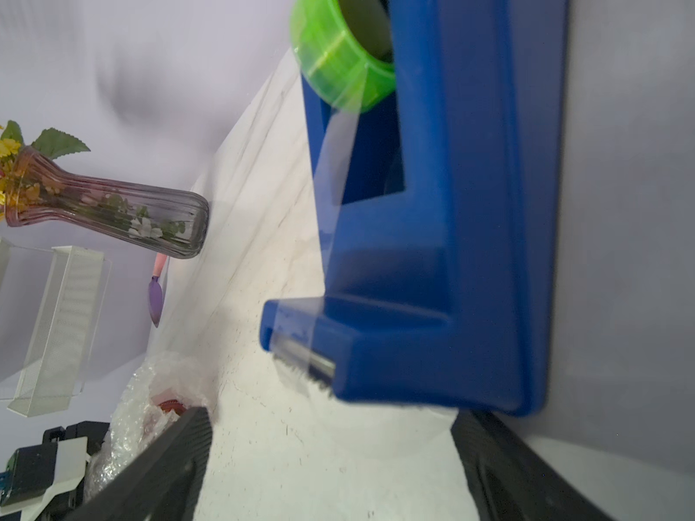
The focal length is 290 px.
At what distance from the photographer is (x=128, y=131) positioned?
504mm

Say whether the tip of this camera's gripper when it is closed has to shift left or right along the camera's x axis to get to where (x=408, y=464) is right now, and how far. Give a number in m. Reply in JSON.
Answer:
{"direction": "right", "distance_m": 0.028}

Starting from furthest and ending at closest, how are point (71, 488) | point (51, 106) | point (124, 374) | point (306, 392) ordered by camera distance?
point (124, 374)
point (51, 106)
point (71, 488)
point (306, 392)

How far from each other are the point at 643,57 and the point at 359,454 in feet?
0.524

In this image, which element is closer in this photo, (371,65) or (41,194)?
(371,65)

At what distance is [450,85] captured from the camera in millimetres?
59

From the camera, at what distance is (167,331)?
552mm

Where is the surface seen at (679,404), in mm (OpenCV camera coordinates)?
(71, 29, 67)

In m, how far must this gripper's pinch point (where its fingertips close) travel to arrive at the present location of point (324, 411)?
0.067

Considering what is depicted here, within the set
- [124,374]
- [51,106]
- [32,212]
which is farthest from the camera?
[124,374]

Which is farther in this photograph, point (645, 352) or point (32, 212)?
point (32, 212)

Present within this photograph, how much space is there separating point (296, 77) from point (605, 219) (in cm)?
27.1

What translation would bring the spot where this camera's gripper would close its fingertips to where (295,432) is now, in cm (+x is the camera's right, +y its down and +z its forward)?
(-2.7, 4.6, 7.8)

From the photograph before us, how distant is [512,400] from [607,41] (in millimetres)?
99

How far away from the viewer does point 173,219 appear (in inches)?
16.55

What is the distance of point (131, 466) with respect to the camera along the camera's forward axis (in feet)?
0.221

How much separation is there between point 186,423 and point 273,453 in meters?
0.130

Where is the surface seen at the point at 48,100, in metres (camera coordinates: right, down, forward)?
(-0.483, -0.241, 0.441)

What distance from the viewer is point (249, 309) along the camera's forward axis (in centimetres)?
25.9

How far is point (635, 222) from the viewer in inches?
3.04

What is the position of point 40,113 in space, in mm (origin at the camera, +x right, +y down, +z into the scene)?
(-529, -236, 468)

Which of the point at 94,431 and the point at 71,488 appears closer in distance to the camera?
the point at 71,488

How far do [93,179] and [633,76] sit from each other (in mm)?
510

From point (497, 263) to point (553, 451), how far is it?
5.3cm

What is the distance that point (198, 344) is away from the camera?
1.216 feet

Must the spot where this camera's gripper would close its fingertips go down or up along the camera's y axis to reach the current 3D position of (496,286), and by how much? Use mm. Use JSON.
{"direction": "up", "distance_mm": 44}

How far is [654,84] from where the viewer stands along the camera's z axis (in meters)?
0.079
